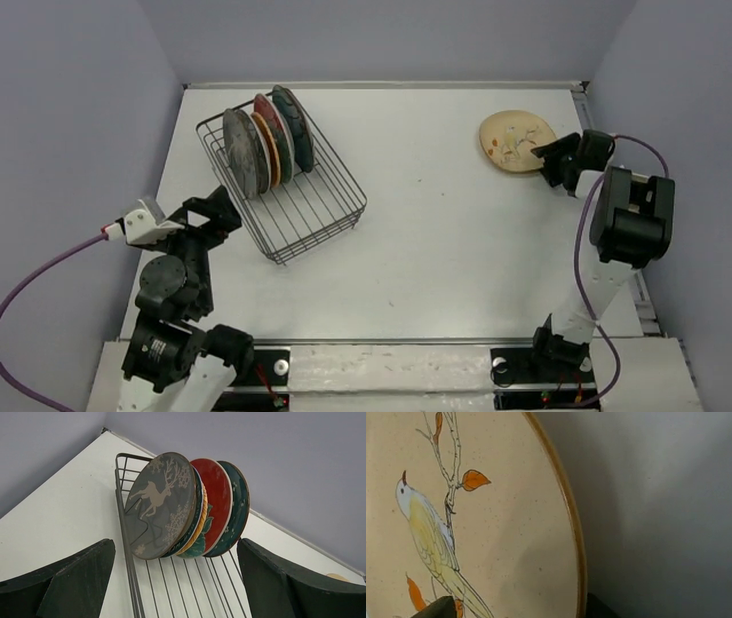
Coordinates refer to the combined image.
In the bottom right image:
how far ahead of the gripper tips is the cream plate at (471, 511) along its axis
Use m. Tell me briefly.
Looks like 0.045 meters.

How far should you strafe to line up with the cream plate at (471, 511)? Use m. Tell me briefly.
Probably 0.022 meters left.

